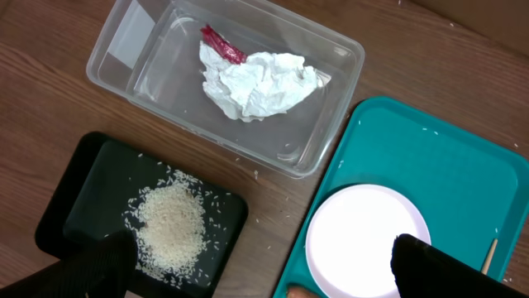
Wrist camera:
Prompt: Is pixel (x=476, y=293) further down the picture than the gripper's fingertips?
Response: yes

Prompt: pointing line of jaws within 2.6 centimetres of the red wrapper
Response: no

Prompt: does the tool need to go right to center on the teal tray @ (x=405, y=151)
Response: yes

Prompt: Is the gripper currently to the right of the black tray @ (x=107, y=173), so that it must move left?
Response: yes

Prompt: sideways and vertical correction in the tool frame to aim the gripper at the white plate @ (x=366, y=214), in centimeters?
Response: right by 15.7 centimetres and down by 20.2 centimetres

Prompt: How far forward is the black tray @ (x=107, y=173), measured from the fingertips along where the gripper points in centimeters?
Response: 29.2 centimetres

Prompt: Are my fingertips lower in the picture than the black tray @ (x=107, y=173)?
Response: yes

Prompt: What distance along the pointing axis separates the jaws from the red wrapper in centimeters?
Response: 34.3 centimetres

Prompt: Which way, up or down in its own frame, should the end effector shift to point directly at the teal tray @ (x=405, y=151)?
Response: down

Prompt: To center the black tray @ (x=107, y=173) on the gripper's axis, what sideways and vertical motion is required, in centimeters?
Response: left by 25.0 centimetres and down by 14.8 centimetres

